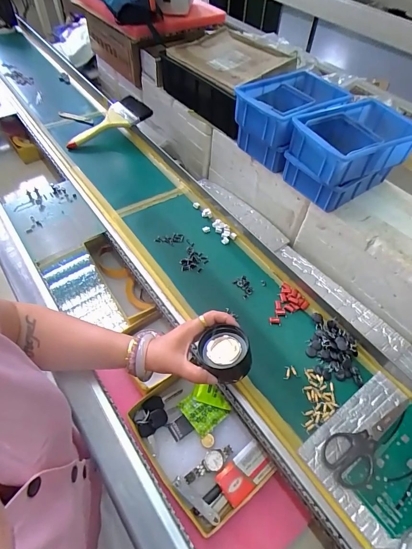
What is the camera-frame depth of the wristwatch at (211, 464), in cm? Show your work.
Edge pixels: (225, 446), (192, 482)
Real size across the line of sight ≈ 7.1 cm
Apparent size = sqrt((225 - 192)^2 + (482 - 446)^2) = 49 px
Focal length ≈ 330 px
Distance from the camera = focal length * real size / apparent size = 330 * 7.1 / 49 = 47.8 cm
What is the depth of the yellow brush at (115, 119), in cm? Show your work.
Edge pixels: (66, 146), (146, 105)
Real size across the line of sight ≈ 22.7 cm
Apparent size = sqrt((146 - 66)^2 + (146 - 105)^2) = 90 px
Distance from the camera = focal length * real size / apparent size = 330 * 22.7 / 90 = 83.2 cm
